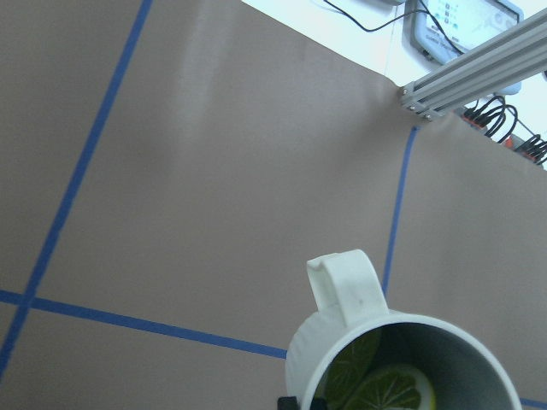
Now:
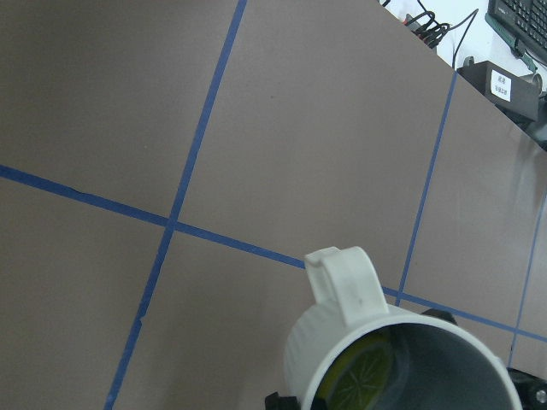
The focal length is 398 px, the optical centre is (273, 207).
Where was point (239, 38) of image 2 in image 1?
[405, 205]
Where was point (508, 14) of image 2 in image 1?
out of view
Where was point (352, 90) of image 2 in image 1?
[491, 225]
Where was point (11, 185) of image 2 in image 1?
[272, 360]
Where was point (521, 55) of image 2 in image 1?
out of view
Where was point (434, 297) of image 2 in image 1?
out of view
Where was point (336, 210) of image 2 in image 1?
[494, 334]
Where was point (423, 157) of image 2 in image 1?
out of view
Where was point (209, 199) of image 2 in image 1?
hidden
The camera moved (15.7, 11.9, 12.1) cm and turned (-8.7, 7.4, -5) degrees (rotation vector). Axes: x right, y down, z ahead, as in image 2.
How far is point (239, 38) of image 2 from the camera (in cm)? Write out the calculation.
Match in image 1: (405, 205)
Lens distortion: small
With the camera's turn undone = (405, 205) rotated by (8.7, -7.4, 5) degrees = (353, 154)
Disparity in y = 154 − 38 = 116 px
Pixels from centre = 154 − 207 = -53 px
Depth = (focal length × move down − pixels from centre × move ahead) ÷ disparity = (398 × 11.9 − (-53) × 12.1) ÷ 116 = (4736.2 − (-641.3)) ÷ 116 = 5377.5 ÷ 116 = 46.4 cm
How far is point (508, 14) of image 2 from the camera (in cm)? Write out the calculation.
Match in image 1: out of view, so can't triangulate
Depth by eye ≈ 93.6 cm
